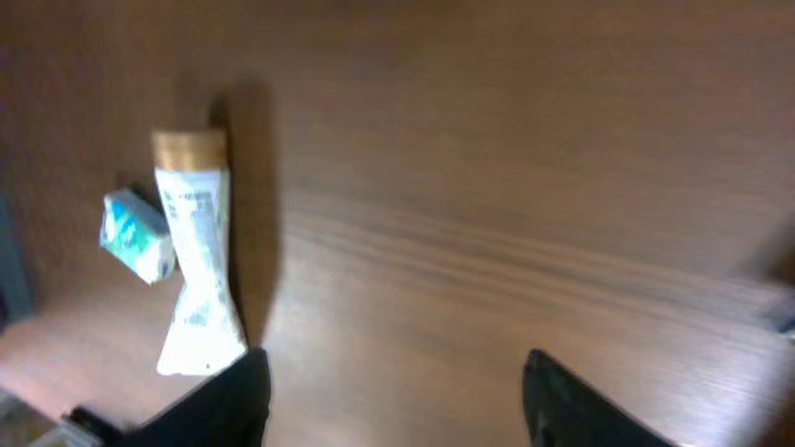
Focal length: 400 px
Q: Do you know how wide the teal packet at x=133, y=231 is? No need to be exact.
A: Approximately 0.05 meters.
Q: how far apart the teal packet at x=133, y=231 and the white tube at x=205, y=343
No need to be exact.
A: Around 0.12 meters, point to point.
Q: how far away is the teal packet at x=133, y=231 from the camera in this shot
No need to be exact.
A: About 0.34 meters from the camera.
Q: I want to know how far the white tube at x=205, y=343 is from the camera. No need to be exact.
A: I'd estimate 0.33 meters.
